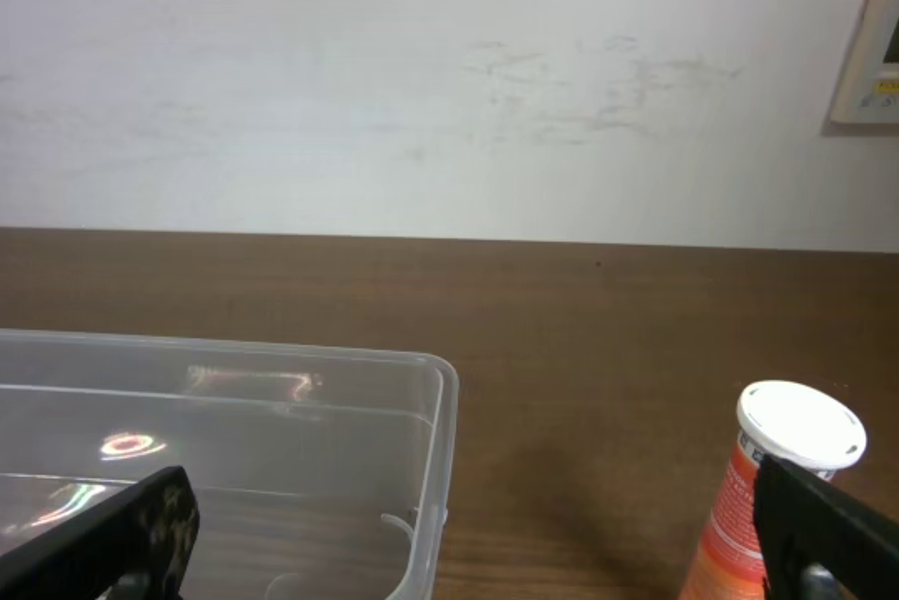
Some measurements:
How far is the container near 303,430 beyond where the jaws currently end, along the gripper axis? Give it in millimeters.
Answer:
around 149 millimeters
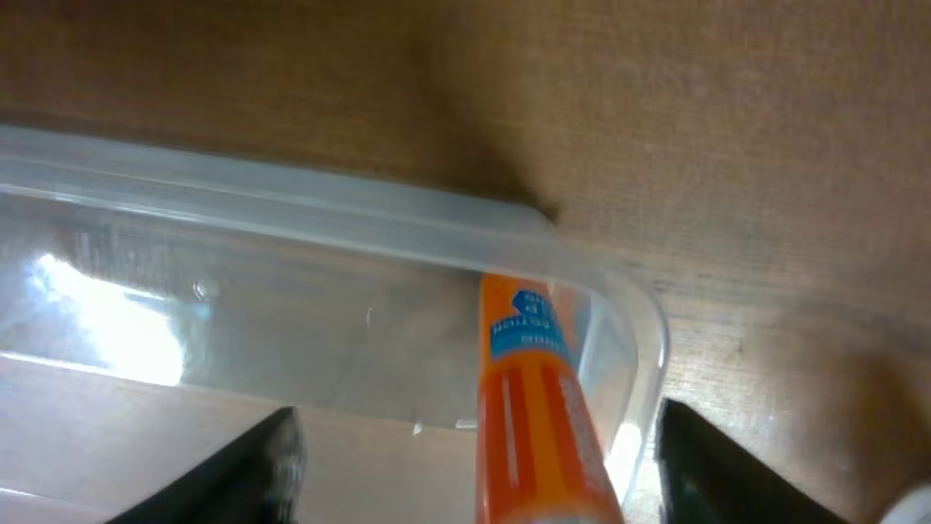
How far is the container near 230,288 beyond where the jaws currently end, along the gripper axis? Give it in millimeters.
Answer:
around 114 millimeters
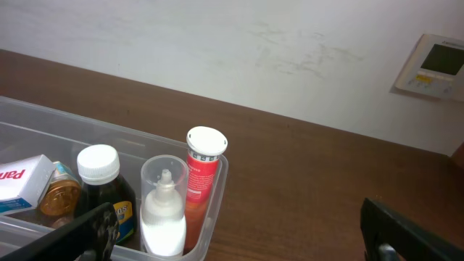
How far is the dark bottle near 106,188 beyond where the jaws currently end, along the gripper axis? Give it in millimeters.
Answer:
around 88 millimeters
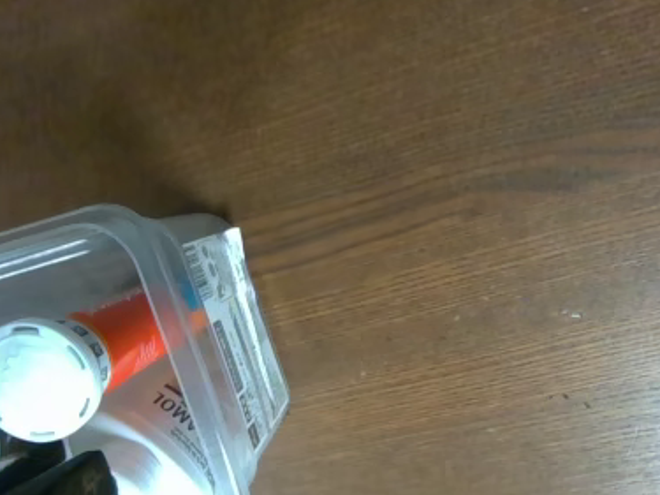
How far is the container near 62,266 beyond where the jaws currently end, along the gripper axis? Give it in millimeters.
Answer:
around 202 millimeters
